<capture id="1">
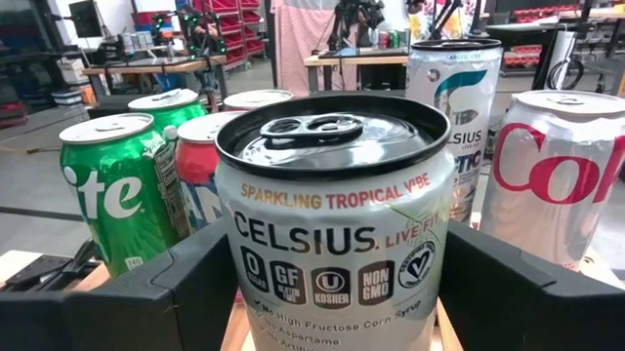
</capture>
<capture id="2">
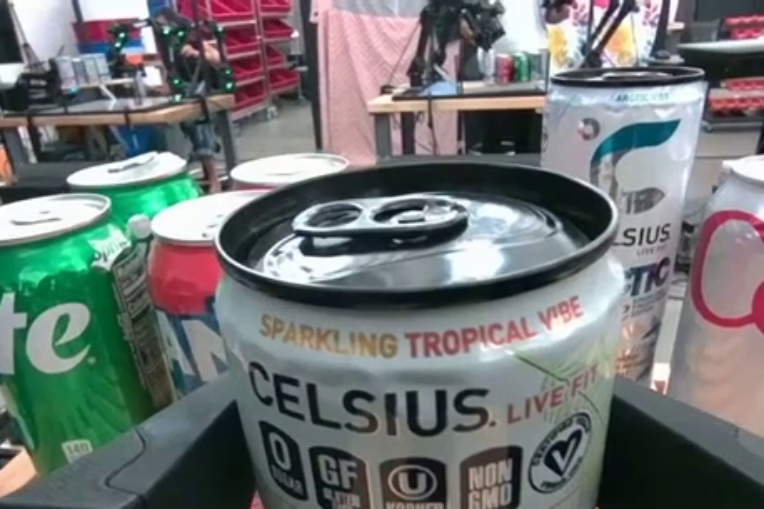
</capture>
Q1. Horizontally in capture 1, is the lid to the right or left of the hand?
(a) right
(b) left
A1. (b)

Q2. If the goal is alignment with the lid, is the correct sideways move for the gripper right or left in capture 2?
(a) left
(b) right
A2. (a)

